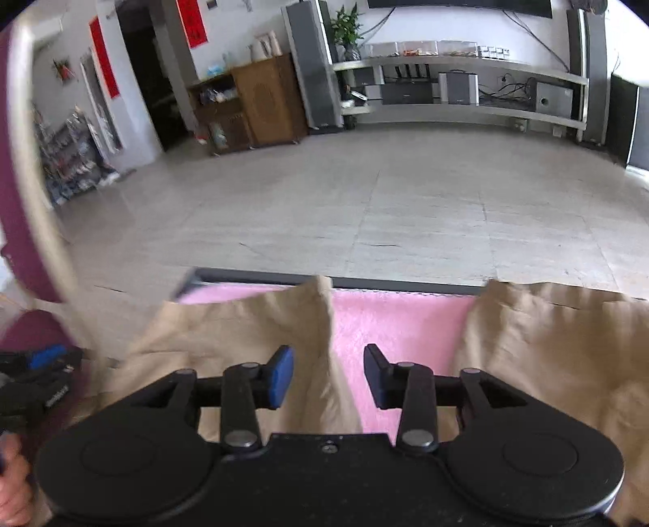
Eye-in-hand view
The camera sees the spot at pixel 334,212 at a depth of 1.080 m.
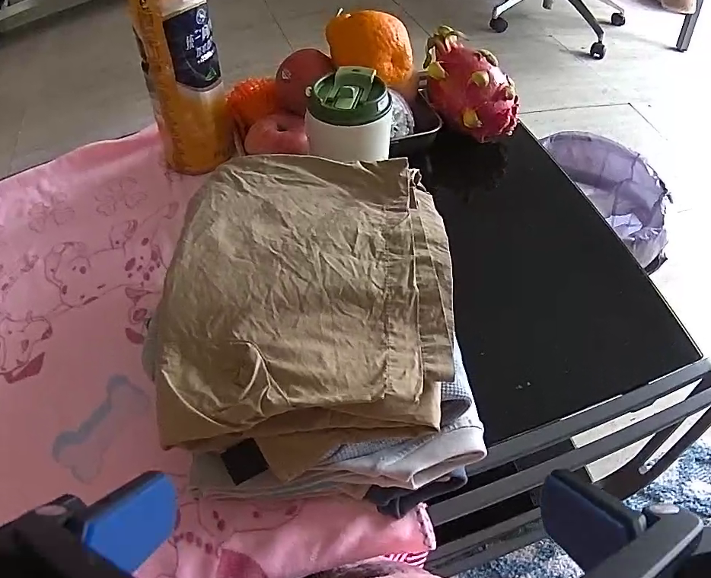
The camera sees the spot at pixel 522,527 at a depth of 0.696 m.
